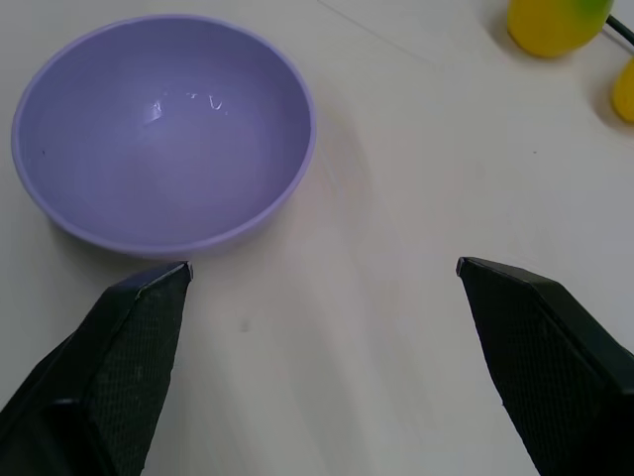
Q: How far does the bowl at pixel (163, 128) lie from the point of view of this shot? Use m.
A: I'd estimate 0.235 m.
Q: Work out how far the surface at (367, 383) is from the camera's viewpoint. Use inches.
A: Roughly 7.8 in from the viewpoint.
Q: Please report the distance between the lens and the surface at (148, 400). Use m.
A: I'd estimate 0.074 m.
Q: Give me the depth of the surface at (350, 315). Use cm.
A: Estimated at 21.1 cm.
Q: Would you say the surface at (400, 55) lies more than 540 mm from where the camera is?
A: no
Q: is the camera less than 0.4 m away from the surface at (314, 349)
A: yes
